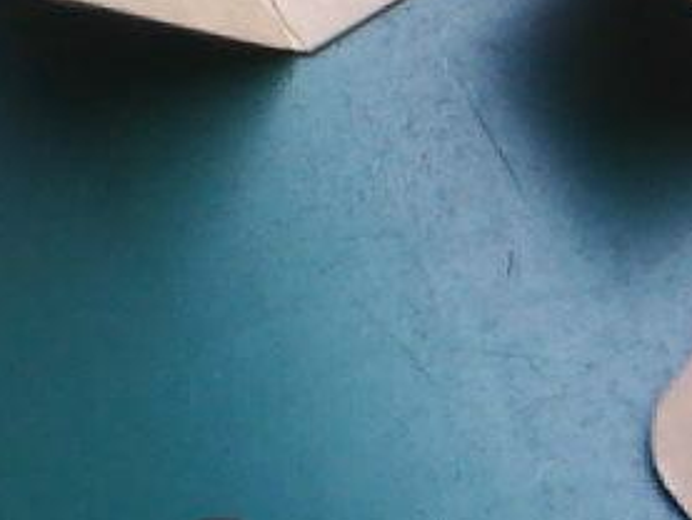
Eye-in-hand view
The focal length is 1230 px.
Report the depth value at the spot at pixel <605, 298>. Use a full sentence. The camera is separated from the spot at pixel <605, 298> by 291 millimetres.
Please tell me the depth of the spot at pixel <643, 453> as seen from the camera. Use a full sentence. Looking through the camera, the spot at pixel <643, 453> is about 278 millimetres away.
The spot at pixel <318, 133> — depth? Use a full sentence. From the viewpoint of this photo, the spot at pixel <318, 133> is 316 millimetres away.
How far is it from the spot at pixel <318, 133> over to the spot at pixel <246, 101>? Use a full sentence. The spot at pixel <246, 101> lies at a distance from the spot at pixel <318, 133> of about 21 millimetres.
